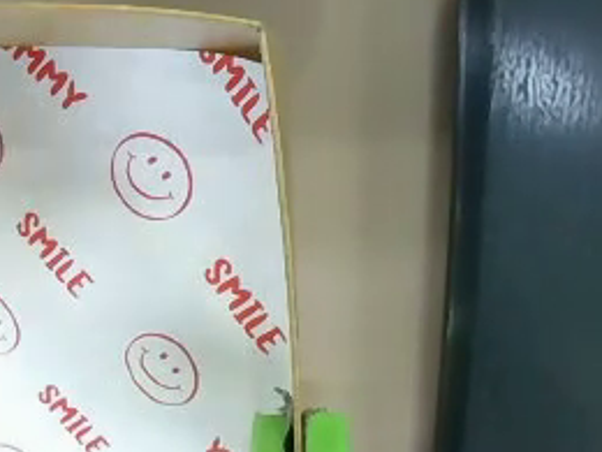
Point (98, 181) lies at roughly 15.0 cm from the camera.
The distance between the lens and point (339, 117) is 36.5 cm.
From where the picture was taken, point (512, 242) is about 37.6 cm away.
